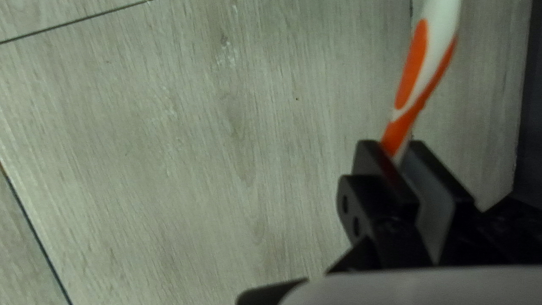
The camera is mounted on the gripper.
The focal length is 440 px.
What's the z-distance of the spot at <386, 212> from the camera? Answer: Approximately 12.7 centimeters
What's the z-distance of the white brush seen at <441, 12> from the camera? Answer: Approximately 12.0 centimeters
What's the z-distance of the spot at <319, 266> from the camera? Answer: Approximately 38.8 centimeters
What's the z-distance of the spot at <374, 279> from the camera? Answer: Approximately 8.5 centimeters
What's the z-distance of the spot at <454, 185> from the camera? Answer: Approximately 13.6 centimeters
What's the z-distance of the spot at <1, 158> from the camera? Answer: Approximately 21.5 centimeters
